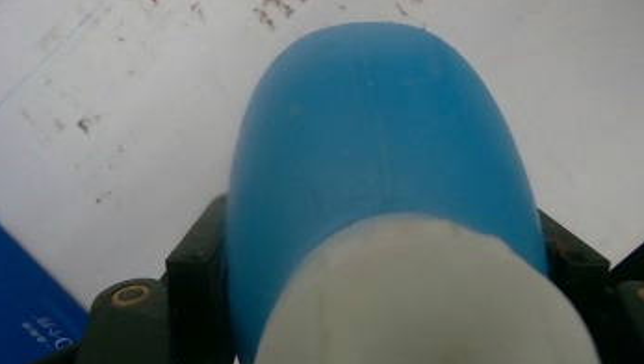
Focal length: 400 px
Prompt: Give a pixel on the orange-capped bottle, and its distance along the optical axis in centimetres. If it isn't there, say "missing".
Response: missing

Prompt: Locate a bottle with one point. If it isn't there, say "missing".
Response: (379, 153)

